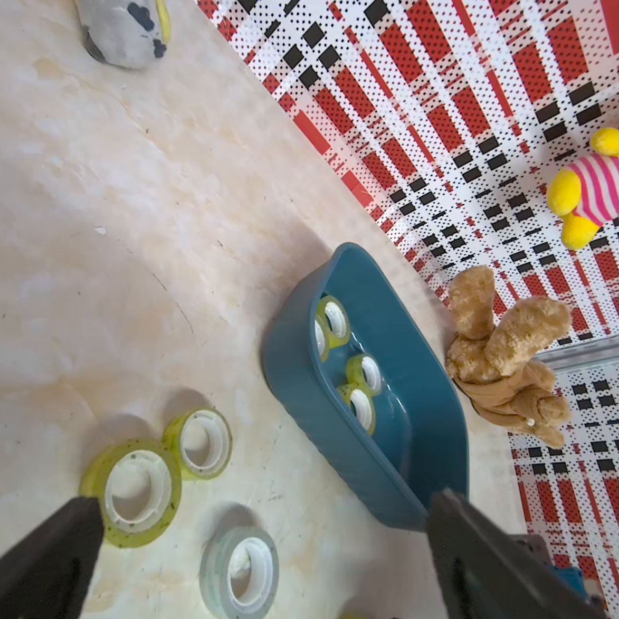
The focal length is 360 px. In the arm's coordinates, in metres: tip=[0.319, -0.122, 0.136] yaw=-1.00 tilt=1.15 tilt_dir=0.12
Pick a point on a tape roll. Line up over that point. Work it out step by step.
Tape roll: at (140, 508)
Where the gripper would land: (98, 517)
Error right in the picture ≈ 0.028 m
Error up in the picture ≈ 0.005 m
Picture right, in the arm's axes = (cos(yaw), sin(yaw)) = (cos(-1.00), sin(-1.00)) = (0.540, -0.841)
Picture up, in the arm's axes = (-sin(yaw), cos(yaw)) = (0.841, 0.540)
Move = error right × picture right + error up × picture up = 0.028 × (0.540, -0.841) + 0.005 × (0.841, 0.540) = (0.019, -0.021) m
Goal = tip + move = (0.319, -0.122) + (0.019, -0.021) = (0.338, -0.143) m
Length of the move = √(0.019² + (-0.021)²) = 0.028 m
Lined up before moving (within 0.02 m)? 0.028 ≥ 0.02, so no
